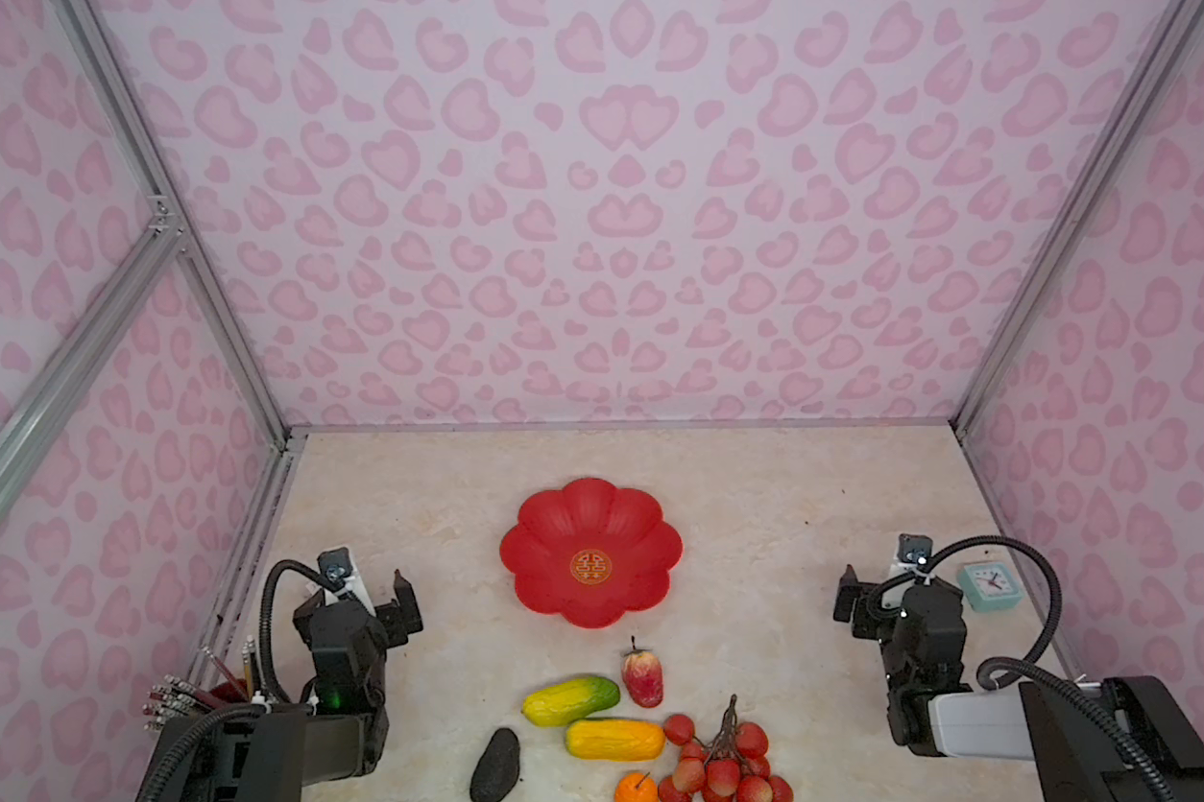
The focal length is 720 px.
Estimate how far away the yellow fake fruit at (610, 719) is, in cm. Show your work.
True size ≈ 8.8 cm
Opposite edges: (574, 719), (646, 719)
Apparent size = 646 − 574 = 72 px
Distance from the camera = focal length × true size ÷ apparent size = 720 × 8.8 ÷ 72 = 88.0 cm
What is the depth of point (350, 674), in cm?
70.6
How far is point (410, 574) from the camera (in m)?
1.052
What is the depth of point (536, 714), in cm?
87.6
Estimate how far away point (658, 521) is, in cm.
105.6
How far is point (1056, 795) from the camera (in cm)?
49.1
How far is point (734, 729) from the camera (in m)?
0.827
